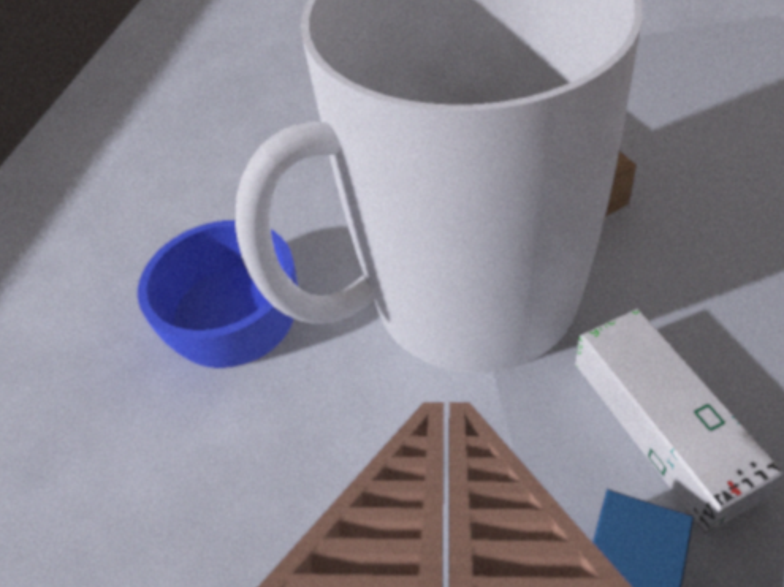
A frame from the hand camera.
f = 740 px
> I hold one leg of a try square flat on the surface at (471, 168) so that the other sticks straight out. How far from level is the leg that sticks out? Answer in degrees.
0
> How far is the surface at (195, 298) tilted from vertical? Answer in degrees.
89
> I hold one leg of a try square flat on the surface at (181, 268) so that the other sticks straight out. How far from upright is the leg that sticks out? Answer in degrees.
82
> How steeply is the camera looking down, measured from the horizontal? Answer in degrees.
51
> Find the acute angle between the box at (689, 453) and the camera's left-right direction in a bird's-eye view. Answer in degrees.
65
